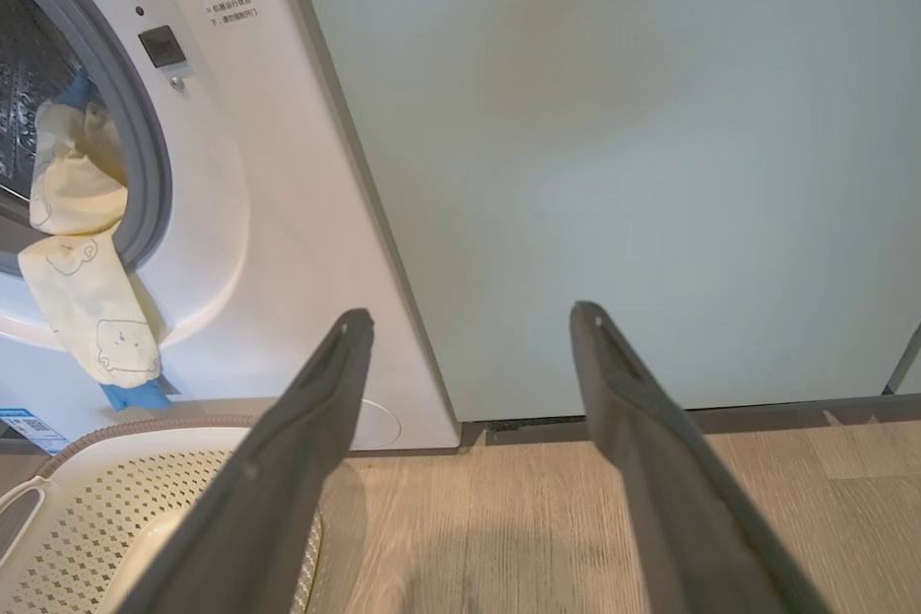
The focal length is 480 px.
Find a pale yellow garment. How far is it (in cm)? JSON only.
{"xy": [69, 262], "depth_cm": 41.7}
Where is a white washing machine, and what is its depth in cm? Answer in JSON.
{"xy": [165, 29], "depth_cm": 28.9}
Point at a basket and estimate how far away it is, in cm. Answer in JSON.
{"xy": [122, 482], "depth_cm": 54.0}
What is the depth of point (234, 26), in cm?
27.0
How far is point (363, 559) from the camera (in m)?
0.50
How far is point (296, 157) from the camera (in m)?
0.32
